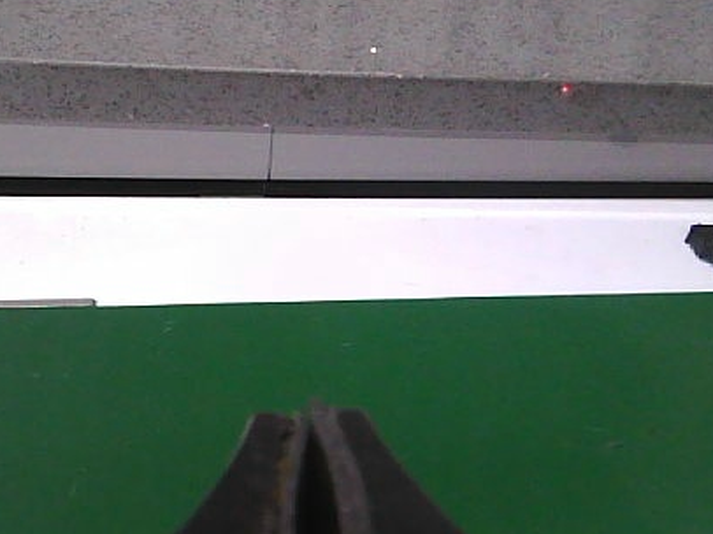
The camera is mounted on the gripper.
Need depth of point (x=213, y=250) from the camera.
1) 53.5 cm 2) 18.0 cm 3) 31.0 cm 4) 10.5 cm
1) 53.5 cm
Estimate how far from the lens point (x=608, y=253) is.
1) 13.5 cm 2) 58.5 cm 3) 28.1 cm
2) 58.5 cm
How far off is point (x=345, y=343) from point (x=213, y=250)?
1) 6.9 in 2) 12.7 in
1) 6.9 in
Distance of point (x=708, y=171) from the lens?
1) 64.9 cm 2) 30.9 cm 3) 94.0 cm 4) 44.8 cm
1) 64.9 cm
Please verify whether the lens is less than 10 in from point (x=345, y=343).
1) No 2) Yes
1) No
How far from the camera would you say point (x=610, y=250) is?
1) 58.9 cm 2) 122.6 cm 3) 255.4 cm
1) 58.9 cm
